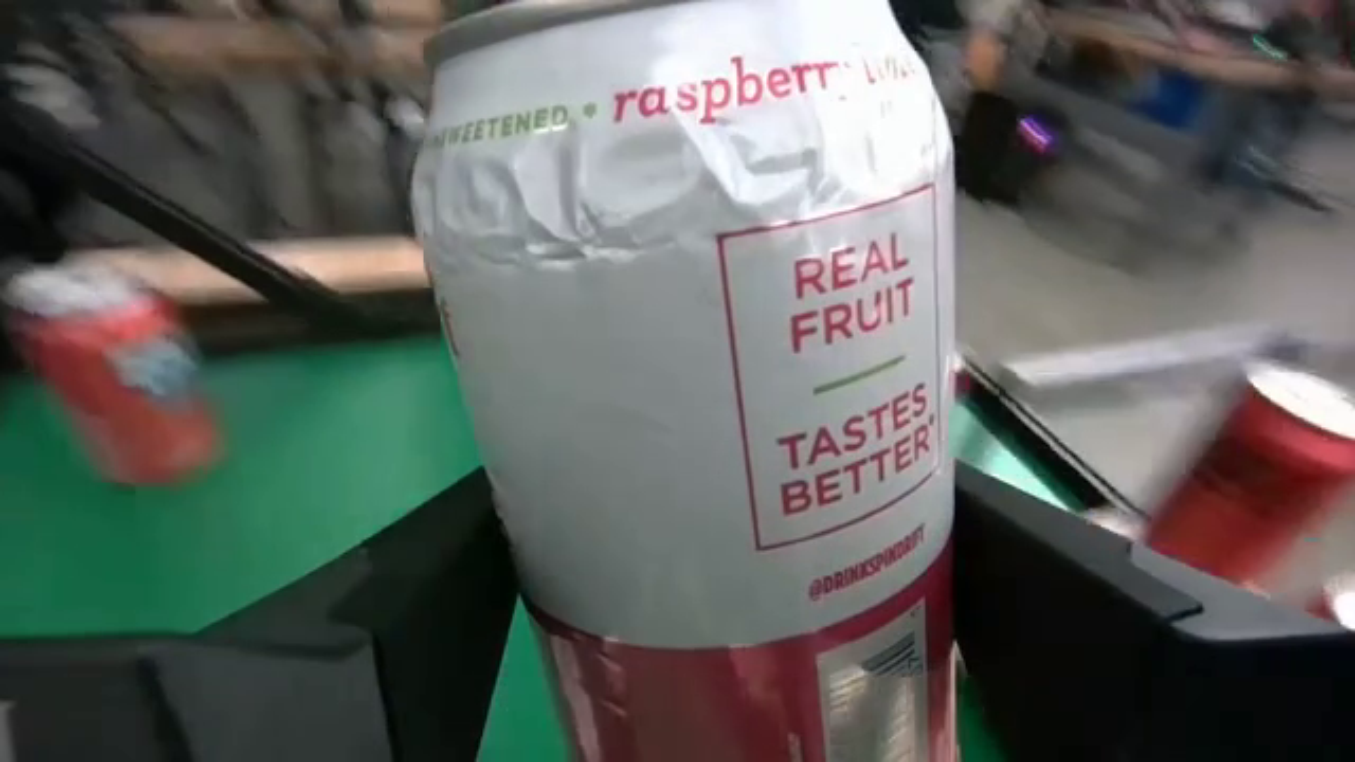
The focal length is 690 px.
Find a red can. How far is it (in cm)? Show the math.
Pixel: (100, 339)
Edges: (55, 267), (190, 470)
Span in pixels = √((190 − 55)² + (470 − 267)²) = 244 px
True span ≈ 13.4 cm
Depth = focal length × true span / span in pixels = 690 × 13.4 / 244 = 37.9 cm
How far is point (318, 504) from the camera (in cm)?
42.5
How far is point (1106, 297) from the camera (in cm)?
253.7
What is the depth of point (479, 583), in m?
0.080
